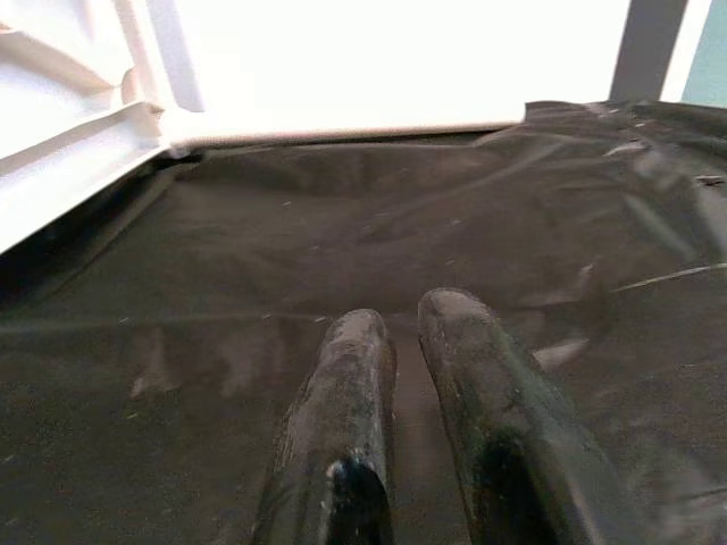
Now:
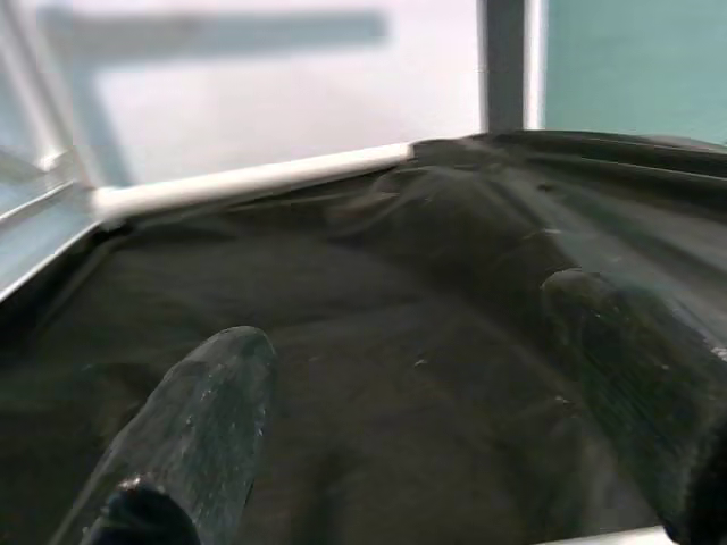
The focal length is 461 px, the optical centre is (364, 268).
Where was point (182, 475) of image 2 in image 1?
on the gripper
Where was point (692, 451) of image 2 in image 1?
on the gripper
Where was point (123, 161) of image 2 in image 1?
[195, 84]
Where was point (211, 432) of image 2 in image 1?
on the gripper
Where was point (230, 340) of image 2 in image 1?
on the gripper
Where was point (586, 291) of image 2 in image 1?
on the gripper
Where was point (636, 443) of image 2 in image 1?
on the gripper
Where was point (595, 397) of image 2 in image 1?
on the gripper
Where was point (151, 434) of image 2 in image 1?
on the gripper
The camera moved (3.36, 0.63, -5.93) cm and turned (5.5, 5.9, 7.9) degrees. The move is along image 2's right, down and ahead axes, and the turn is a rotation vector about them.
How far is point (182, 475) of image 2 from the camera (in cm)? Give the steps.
Match in image 1: it moves with the camera, so can't triangulate
Estimated depth ≈ 6.0 cm
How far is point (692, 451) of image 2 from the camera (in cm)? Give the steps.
Match in image 1: it moves with the camera, so can't triangulate
Estimated depth ≈ 6.1 cm
